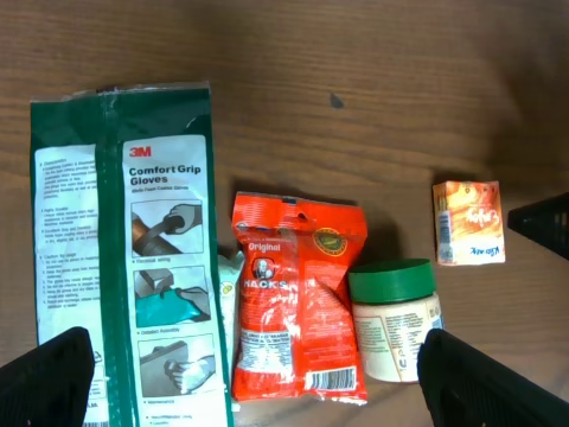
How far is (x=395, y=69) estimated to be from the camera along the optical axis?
1.241ft

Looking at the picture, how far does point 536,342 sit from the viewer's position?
398mm

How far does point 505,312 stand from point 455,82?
9.12 inches

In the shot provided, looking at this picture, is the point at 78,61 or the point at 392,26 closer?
the point at 78,61

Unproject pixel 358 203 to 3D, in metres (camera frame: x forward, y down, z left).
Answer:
(0.354, -0.009, -0.066)

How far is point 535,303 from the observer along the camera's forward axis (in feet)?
1.32

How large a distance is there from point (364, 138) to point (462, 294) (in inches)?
6.91

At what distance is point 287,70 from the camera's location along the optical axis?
34.6 centimetres

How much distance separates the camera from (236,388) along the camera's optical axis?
0.29 meters

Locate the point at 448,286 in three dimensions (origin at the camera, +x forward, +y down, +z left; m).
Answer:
(0.374, 0.069, -0.153)

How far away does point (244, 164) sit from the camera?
0.33 meters

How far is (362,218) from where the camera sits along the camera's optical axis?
1.086 ft

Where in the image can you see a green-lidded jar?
[391, 320]

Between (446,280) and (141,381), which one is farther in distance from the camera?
(446,280)

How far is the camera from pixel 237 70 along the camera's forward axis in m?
0.33

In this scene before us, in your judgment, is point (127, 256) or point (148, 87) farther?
point (148, 87)

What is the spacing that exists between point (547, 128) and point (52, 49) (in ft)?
1.58

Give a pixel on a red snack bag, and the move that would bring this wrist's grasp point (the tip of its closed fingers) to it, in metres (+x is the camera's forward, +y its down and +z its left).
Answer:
(293, 295), offset (0.199, 0.029, -0.015)

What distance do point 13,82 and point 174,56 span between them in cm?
12.7
